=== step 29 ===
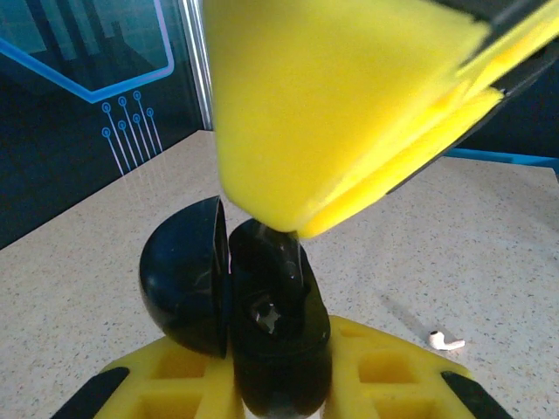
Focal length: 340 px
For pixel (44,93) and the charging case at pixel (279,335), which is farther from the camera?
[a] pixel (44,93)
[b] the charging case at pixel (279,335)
[a] pixel (44,93)
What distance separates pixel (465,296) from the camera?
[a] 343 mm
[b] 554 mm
[a] 343 mm
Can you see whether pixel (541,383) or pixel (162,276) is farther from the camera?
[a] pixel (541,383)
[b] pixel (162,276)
[a] pixel (541,383)
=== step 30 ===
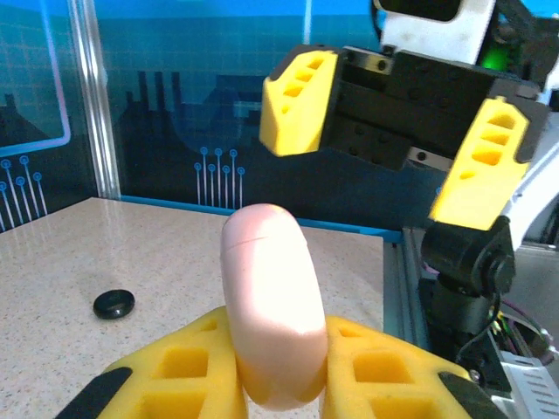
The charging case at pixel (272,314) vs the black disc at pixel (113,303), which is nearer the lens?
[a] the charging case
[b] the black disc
[a] the charging case
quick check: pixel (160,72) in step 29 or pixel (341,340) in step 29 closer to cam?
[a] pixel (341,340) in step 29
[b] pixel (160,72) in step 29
[a] pixel (341,340) in step 29
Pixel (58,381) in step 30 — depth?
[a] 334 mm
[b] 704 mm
[a] 334 mm
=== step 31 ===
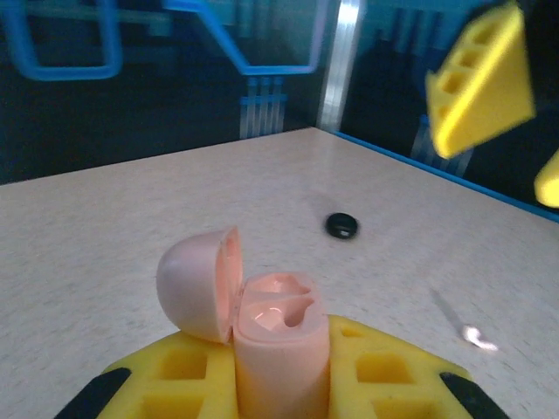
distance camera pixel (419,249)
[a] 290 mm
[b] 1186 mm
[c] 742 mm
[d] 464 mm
[d] 464 mm
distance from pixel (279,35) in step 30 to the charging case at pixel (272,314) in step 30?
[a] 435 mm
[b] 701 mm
[b] 701 mm
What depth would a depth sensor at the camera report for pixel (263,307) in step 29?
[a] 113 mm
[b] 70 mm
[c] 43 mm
[b] 70 mm
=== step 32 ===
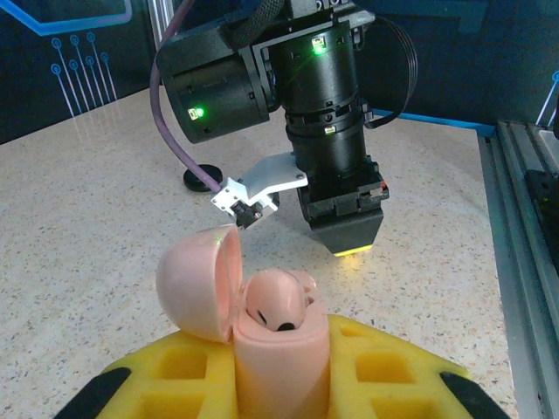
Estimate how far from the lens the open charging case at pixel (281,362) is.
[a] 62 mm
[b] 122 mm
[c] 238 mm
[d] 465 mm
[a] 62 mm
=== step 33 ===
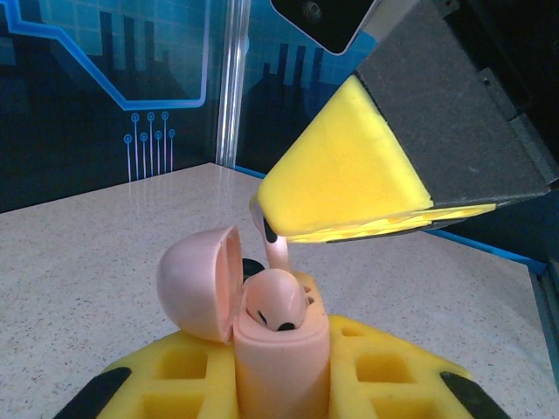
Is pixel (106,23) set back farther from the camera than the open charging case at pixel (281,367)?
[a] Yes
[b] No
[a] Yes
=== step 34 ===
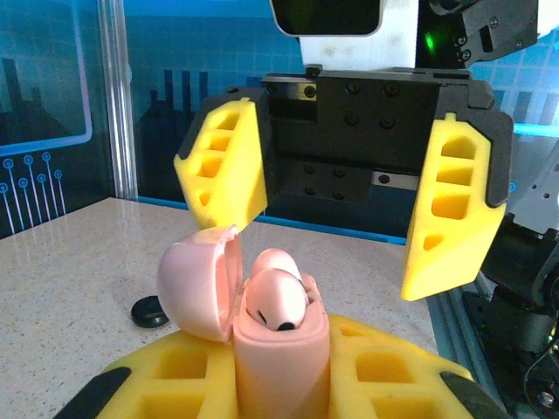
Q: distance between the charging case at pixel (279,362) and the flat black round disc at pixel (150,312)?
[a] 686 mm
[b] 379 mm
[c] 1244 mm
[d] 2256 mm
[b] 379 mm
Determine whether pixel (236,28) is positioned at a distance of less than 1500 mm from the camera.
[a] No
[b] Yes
[b] Yes
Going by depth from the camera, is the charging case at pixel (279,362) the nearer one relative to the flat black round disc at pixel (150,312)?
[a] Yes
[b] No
[a] Yes
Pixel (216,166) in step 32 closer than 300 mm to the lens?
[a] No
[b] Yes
[a] No
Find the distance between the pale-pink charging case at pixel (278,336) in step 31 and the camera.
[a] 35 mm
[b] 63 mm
[b] 63 mm
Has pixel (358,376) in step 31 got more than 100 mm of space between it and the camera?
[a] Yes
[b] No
[b] No
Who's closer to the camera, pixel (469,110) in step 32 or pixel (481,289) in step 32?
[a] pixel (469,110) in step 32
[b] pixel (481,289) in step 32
[b] pixel (481,289) in step 32
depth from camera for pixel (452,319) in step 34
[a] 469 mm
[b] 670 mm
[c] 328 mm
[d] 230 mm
[a] 469 mm
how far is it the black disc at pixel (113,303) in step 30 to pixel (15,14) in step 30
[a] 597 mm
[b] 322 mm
[a] 597 mm
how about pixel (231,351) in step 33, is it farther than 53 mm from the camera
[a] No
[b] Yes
[b] Yes
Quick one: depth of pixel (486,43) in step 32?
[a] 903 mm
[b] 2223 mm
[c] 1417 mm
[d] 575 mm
[d] 575 mm
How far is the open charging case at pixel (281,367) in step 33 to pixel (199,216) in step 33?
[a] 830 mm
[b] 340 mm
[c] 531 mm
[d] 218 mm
[c] 531 mm
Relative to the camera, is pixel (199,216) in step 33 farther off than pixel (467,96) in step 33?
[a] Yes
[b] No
[a] Yes
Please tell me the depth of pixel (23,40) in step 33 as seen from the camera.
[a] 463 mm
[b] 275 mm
[a] 463 mm
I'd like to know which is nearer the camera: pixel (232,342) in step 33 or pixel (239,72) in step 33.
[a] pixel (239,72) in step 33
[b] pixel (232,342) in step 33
[b] pixel (232,342) in step 33
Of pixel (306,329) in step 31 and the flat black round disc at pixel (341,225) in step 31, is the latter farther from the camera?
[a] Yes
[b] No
[a] Yes
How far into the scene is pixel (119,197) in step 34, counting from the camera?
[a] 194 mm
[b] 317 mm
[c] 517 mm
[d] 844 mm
[d] 844 mm
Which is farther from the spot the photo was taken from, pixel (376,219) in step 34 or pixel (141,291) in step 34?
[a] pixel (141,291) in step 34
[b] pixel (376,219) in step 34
[b] pixel (376,219) in step 34
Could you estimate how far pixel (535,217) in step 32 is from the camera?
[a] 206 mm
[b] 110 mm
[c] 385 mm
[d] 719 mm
[c] 385 mm
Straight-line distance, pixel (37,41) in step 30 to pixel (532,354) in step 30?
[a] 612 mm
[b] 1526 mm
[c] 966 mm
[c] 966 mm
